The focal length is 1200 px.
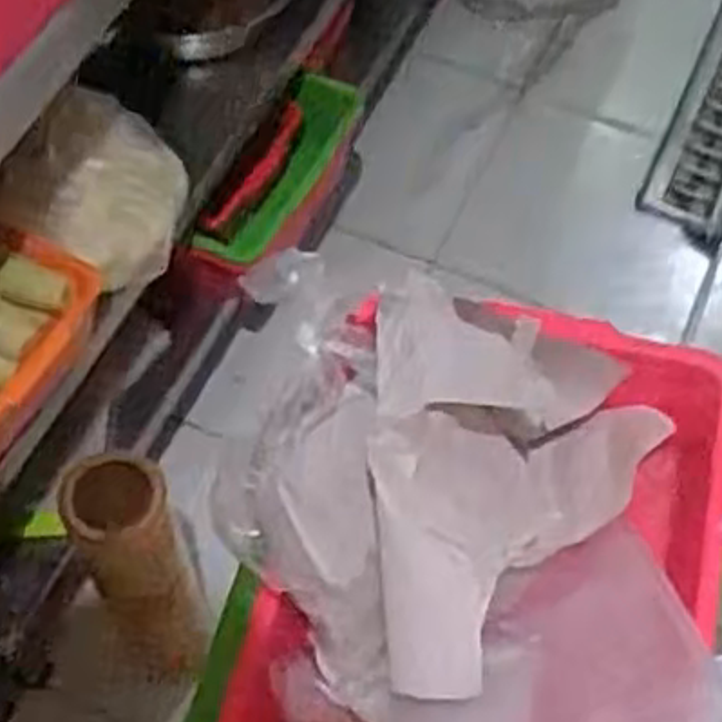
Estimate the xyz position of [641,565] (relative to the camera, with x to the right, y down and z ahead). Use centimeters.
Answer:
(15.7, 11.5, 66.2)

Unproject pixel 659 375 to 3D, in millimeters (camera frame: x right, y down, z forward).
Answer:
(179, 9, 710)

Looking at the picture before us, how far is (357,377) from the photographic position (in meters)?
0.655

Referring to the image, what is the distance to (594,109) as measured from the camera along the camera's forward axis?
212.2 centimetres

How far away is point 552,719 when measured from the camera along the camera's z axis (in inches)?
24.43

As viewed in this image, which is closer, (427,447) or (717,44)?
(427,447)

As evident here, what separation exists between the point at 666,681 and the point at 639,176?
1671 mm

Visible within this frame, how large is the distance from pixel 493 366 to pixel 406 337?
0.051 metres

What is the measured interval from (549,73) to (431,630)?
1.829m

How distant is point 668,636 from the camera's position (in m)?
0.615

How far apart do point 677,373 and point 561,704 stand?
21.2 cm

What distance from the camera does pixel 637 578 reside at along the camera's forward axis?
0.659 meters

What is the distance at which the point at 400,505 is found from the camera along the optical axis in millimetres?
599

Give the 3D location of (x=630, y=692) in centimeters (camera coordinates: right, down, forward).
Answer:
(13.8, 16.9, 60.2)

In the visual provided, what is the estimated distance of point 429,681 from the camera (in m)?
0.586

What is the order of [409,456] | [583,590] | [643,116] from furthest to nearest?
[643,116], [583,590], [409,456]

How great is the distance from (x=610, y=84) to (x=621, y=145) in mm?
115

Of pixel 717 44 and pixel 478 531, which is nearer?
pixel 478 531

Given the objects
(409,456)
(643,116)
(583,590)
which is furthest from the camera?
(643,116)

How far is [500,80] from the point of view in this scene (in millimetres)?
2313

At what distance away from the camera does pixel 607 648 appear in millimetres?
635

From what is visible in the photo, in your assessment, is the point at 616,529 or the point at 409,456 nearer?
the point at 409,456

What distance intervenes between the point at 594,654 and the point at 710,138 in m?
1.704
